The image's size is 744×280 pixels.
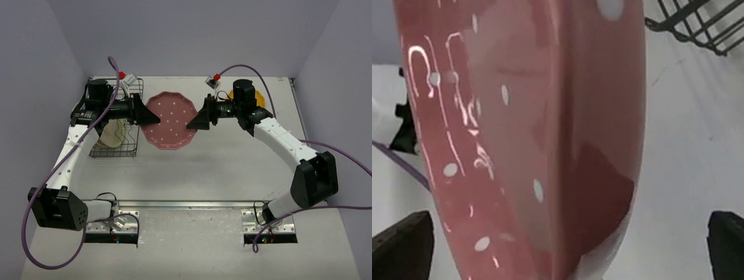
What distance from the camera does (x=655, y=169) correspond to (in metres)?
0.486

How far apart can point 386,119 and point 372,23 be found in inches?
15.02

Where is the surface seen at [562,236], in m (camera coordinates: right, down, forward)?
(0.001, 0.020, 0.107)

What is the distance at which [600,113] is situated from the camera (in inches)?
3.92

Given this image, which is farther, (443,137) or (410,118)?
(410,118)

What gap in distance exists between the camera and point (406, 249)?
126mm

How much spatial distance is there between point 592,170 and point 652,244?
373mm

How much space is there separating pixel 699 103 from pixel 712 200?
9.4 centimetres

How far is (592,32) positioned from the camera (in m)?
0.095

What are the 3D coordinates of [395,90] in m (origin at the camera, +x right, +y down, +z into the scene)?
(-0.152, -0.046, 0.496)

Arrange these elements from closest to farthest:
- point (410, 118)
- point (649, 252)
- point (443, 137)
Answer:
point (443, 137) → point (649, 252) → point (410, 118)

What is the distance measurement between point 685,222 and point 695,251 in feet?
0.086

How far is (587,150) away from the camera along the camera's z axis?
0.331ft

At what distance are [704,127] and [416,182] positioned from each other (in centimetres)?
45.7

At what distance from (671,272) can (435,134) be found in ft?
0.906

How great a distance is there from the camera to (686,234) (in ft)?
1.435

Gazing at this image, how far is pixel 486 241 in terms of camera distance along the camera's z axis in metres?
0.196

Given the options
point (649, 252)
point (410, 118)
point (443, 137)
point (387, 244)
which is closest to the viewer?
point (387, 244)

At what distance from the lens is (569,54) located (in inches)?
3.70

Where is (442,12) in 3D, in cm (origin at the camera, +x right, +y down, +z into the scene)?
(-4.5, -5.0, 20.8)

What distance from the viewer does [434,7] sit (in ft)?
0.696

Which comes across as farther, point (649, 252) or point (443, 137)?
point (649, 252)
